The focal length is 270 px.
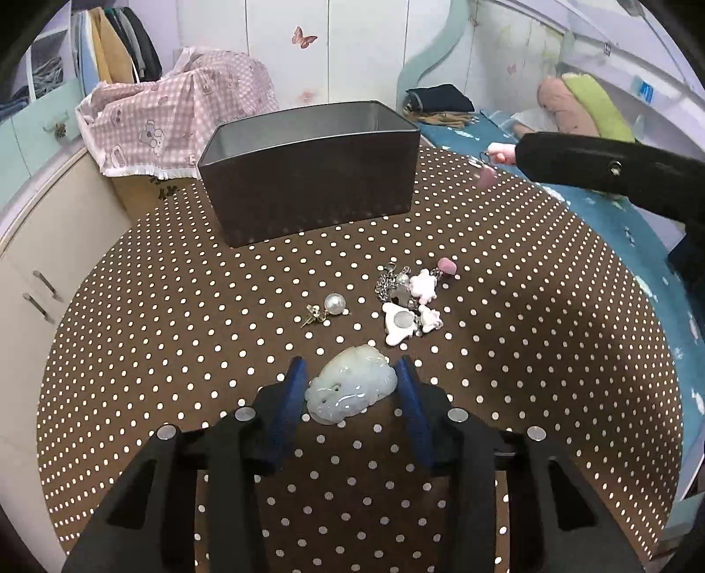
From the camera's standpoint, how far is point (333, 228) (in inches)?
7.62

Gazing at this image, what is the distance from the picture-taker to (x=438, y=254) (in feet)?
0.582

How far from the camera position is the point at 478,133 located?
109.6 cm

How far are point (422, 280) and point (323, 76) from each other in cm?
148.8

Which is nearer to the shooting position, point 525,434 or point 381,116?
point 525,434

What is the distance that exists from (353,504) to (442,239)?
17.3cm

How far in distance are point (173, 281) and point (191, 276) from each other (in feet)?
0.053

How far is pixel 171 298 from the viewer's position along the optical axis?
15.8cm

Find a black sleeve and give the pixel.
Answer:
[607,169]

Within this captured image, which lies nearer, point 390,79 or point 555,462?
point 555,462

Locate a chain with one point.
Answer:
(409, 300)

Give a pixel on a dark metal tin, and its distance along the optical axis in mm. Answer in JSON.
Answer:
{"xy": [308, 172], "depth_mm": 155}

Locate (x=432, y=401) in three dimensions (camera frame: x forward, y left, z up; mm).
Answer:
(86, -27, -36)

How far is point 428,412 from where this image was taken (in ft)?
0.263

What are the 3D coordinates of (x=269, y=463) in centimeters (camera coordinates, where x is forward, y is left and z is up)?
(6.2, 2.3, -4.6)

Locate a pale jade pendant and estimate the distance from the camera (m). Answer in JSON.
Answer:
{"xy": [347, 389], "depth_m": 0.115}

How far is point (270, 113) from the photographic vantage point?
0.619 ft

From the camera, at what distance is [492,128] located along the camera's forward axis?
1.171m

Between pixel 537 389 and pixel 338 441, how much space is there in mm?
109

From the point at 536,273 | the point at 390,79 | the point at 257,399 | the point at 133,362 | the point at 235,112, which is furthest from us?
the point at 390,79

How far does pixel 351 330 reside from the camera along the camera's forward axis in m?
0.144

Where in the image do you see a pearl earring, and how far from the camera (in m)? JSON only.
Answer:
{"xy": [328, 306], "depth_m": 0.144}

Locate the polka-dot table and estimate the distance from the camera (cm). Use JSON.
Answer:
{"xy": [176, 352], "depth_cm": 13.4}
